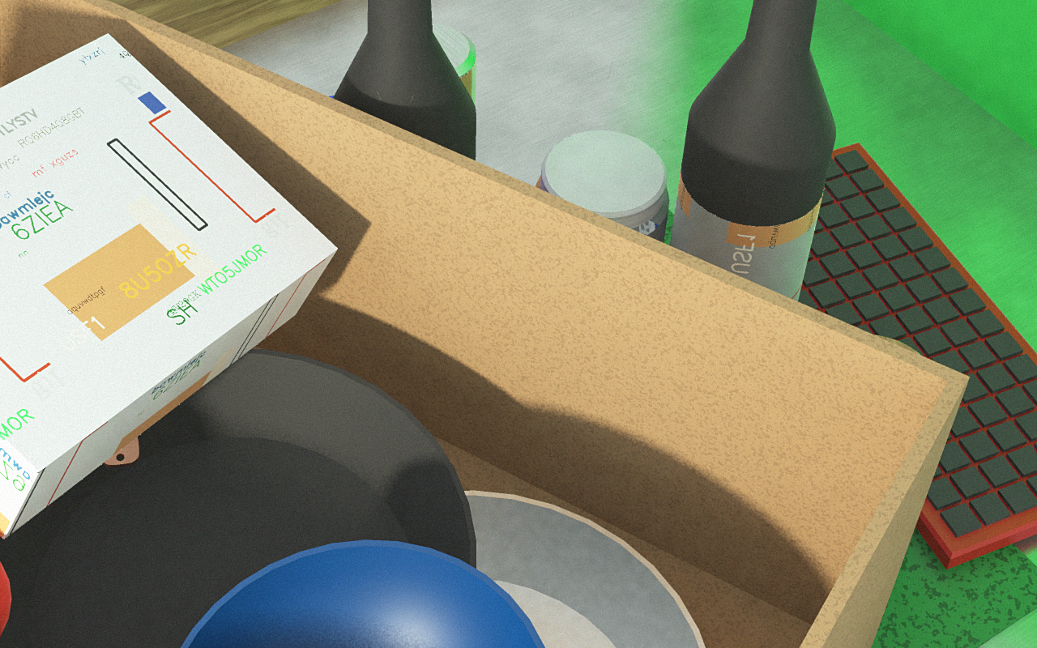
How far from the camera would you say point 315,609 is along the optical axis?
0.746 metres

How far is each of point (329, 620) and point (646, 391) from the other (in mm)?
194

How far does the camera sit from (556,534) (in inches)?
34.61

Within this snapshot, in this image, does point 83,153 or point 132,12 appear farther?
point 132,12

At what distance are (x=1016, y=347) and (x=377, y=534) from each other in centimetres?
40.6

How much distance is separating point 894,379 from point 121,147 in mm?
373

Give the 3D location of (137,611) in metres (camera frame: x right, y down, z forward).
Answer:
(-0.183, 0.138, 0.815)

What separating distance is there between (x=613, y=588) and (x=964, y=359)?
27.4cm

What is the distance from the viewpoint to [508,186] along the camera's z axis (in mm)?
787

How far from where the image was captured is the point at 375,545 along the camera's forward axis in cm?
73.6

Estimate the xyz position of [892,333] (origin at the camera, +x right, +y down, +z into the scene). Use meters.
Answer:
(0.222, 0.006, 1.006)

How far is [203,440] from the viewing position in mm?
875

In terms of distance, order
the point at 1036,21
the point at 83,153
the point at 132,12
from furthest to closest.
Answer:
the point at 1036,21 → the point at 132,12 → the point at 83,153

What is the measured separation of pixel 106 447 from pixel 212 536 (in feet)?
0.362

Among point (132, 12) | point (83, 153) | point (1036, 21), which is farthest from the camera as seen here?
point (1036, 21)

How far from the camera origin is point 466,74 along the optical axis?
0.980 meters

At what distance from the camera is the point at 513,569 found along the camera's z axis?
0.892m

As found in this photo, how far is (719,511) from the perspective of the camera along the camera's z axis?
2.839ft

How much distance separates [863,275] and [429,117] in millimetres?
335

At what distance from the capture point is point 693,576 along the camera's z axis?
0.906 m

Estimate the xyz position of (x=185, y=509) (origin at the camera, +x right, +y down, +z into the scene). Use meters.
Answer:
(-0.167, 0.093, 0.850)

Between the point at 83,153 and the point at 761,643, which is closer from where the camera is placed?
the point at 83,153
